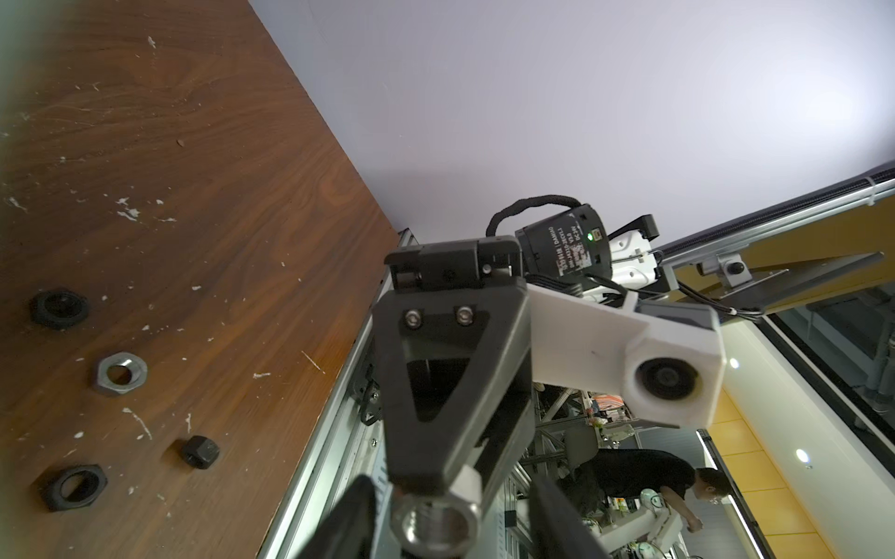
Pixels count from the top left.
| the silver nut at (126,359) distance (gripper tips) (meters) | 0.241 |
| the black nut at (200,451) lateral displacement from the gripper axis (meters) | left by 0.174 |
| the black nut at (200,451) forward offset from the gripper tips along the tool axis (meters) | 0.092 |
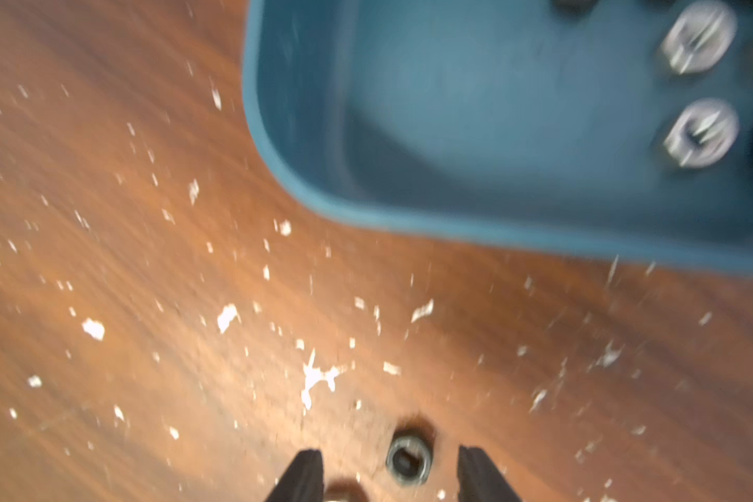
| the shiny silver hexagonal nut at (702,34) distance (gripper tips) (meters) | 0.216 |
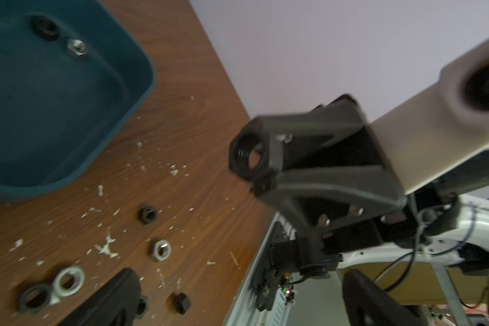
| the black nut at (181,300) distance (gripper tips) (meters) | 0.230 |
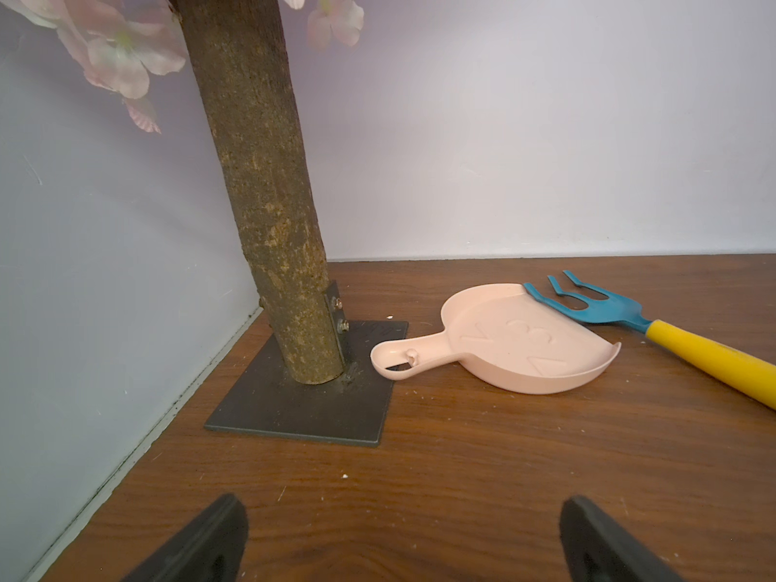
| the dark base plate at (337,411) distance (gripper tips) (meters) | 0.176 |
